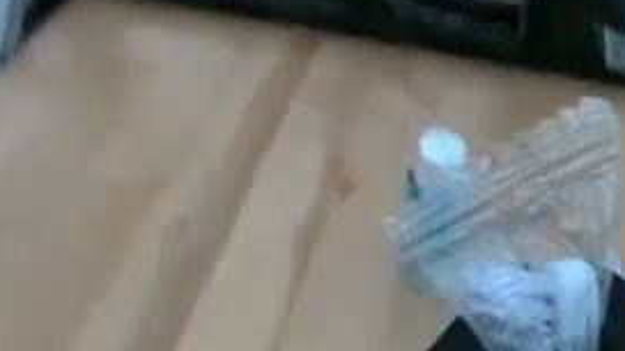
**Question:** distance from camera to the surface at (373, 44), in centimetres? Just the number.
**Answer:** 53.6

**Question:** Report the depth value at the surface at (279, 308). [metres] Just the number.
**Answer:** 0.378

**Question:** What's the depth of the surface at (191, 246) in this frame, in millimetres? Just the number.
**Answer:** 406

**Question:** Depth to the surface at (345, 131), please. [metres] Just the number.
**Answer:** 0.471

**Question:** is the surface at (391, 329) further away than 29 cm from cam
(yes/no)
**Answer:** yes

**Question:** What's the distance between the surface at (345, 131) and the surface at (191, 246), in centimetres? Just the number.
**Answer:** 12.2

